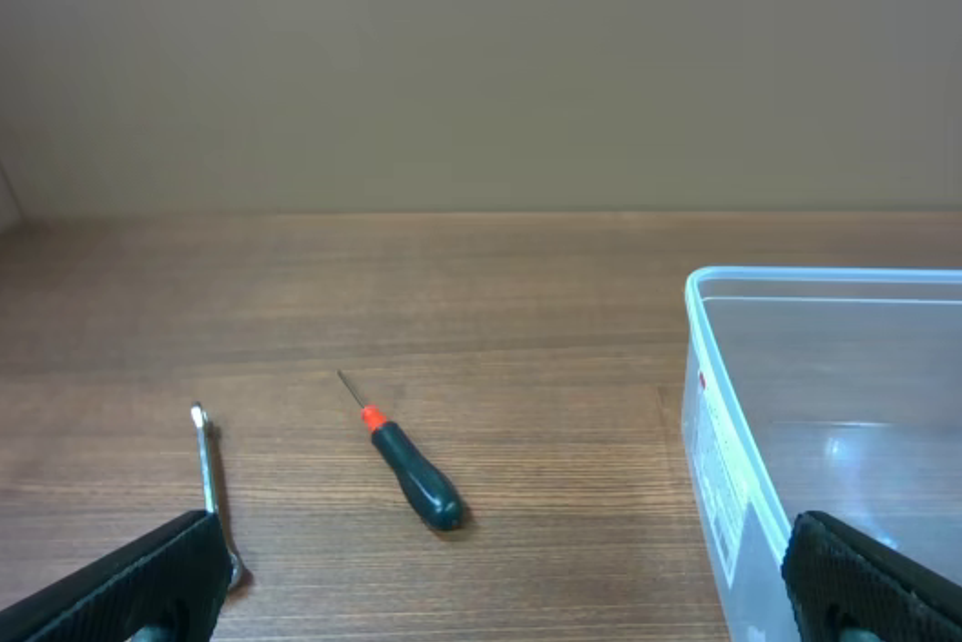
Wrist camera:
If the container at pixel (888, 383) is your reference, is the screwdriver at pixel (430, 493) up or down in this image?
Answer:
down
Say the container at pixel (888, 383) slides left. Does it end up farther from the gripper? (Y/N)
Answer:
N
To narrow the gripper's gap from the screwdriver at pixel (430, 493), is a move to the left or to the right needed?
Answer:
left
